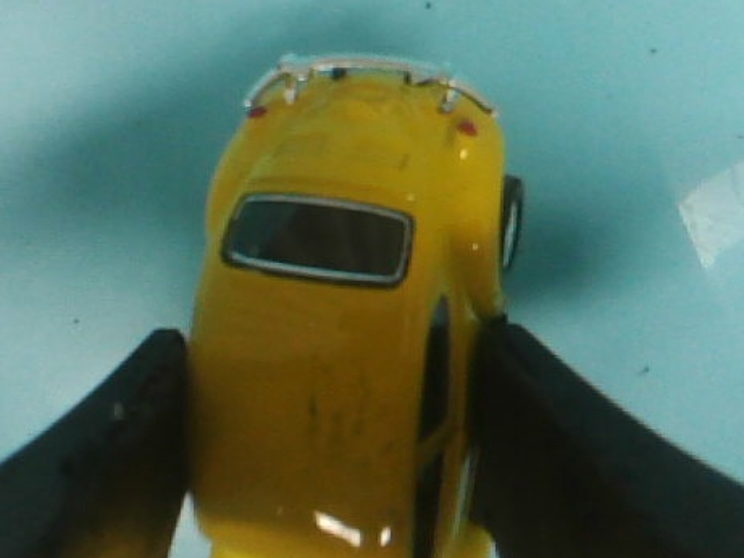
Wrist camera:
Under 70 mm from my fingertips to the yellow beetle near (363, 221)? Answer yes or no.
Yes
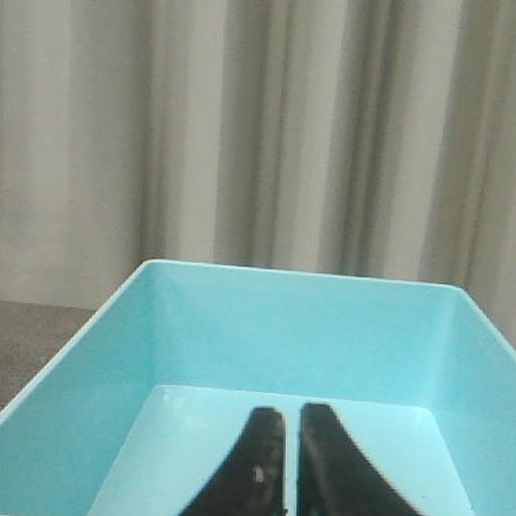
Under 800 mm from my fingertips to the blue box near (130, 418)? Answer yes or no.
Yes
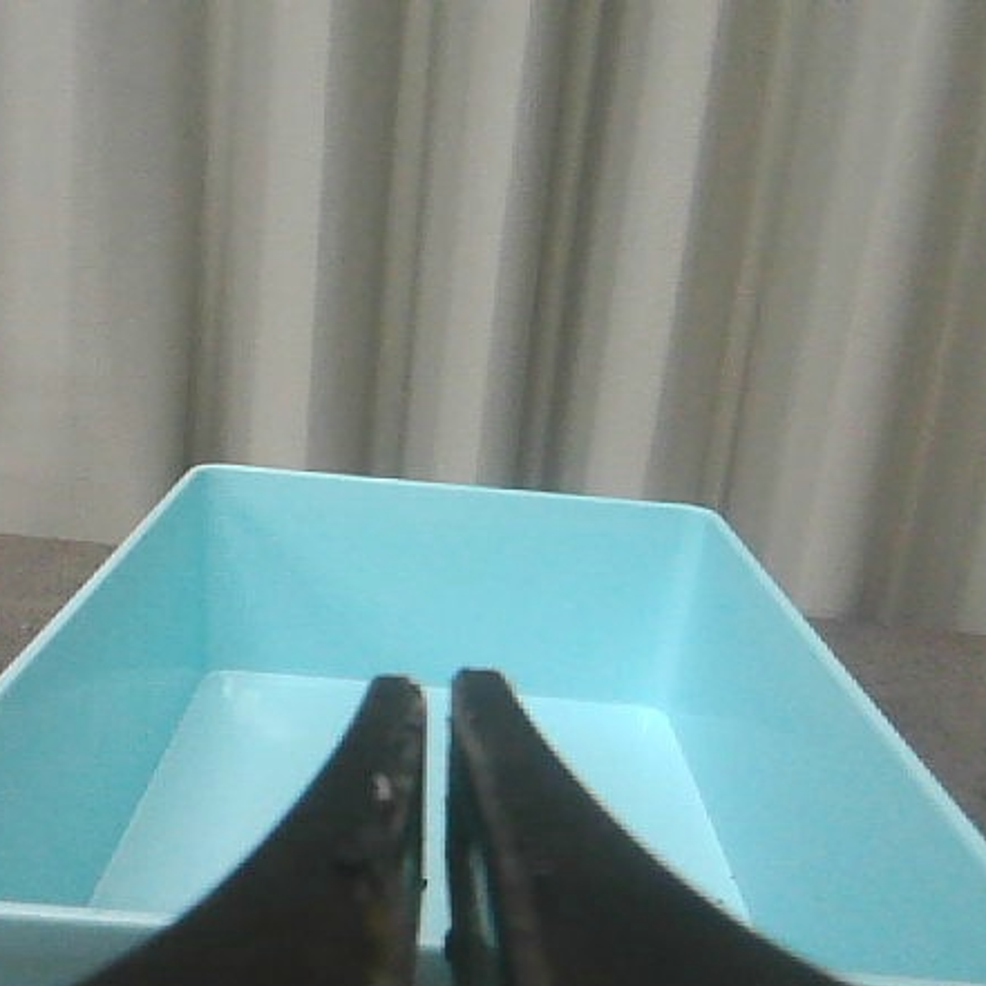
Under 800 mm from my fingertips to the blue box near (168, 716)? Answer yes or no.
Yes
